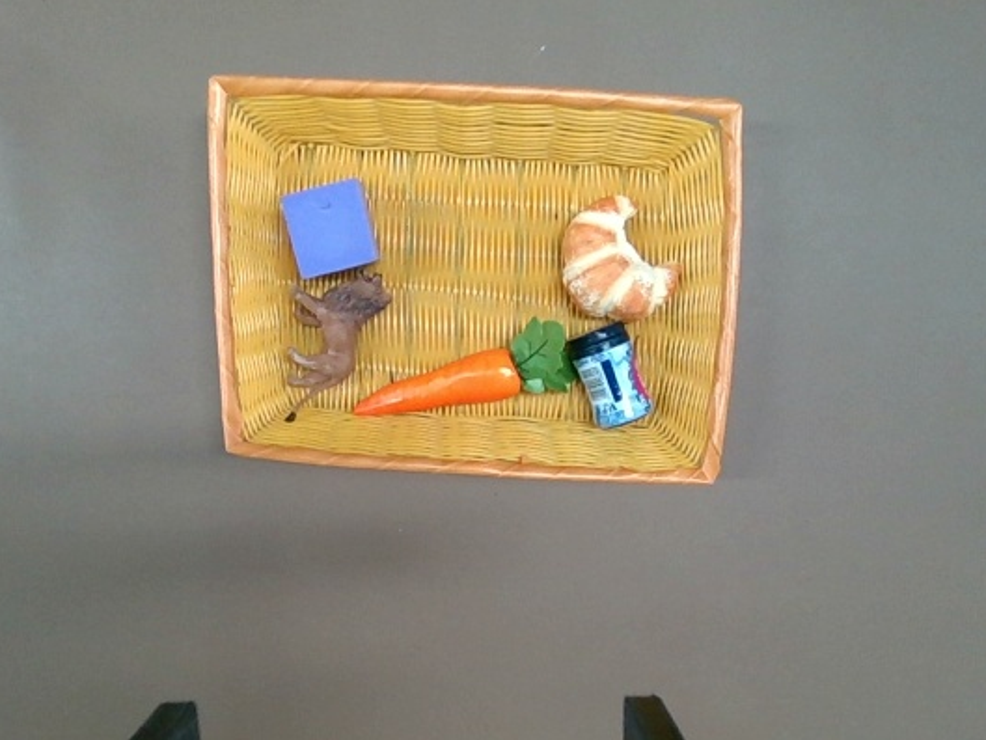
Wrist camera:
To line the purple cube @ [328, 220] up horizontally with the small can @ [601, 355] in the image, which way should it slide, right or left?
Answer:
right
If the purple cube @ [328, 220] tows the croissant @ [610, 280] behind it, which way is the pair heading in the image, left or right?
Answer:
left
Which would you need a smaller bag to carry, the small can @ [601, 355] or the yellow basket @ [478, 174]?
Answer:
the small can
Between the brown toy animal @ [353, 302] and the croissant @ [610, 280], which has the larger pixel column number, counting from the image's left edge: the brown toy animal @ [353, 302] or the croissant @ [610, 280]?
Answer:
the croissant
